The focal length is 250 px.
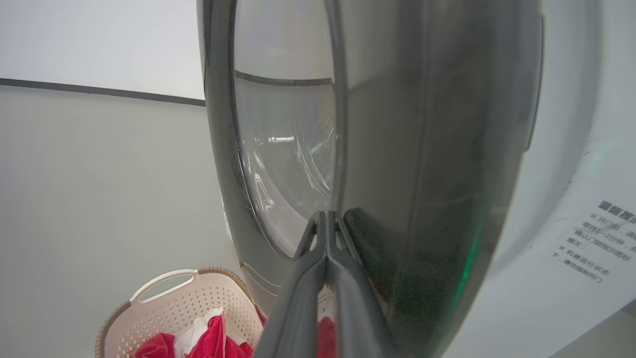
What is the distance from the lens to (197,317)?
0.469m

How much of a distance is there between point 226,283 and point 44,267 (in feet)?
1.535

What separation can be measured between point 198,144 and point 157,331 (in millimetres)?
811

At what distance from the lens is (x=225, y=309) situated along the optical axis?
0.465 meters

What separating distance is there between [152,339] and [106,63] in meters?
1.309

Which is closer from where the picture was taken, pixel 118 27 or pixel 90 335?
pixel 90 335

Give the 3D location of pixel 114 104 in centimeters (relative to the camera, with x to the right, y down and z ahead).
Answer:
(-103.7, -38.3, 122.5)

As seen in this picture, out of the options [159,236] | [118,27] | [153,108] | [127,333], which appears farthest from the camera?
[153,108]

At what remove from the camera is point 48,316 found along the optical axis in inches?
17.64

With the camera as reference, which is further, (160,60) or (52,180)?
(160,60)

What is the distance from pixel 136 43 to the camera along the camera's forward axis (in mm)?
1132

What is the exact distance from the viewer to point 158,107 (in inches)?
51.98

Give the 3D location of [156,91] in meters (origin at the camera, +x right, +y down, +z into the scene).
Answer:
(-0.852, -0.472, 1.292)

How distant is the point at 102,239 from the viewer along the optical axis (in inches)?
24.81

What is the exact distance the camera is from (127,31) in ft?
3.568

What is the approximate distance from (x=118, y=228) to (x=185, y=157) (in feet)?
1.263

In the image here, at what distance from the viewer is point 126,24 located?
3.486 ft

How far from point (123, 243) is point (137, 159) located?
407 millimetres

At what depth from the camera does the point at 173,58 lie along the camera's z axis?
4.088 feet

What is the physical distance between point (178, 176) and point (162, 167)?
0.292 feet

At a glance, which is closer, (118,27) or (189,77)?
(118,27)

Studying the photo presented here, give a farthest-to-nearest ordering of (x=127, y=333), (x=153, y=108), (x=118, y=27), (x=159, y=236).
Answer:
(x=153, y=108), (x=118, y=27), (x=159, y=236), (x=127, y=333)

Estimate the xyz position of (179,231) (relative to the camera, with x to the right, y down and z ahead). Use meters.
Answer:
(-0.391, 0.155, 0.696)
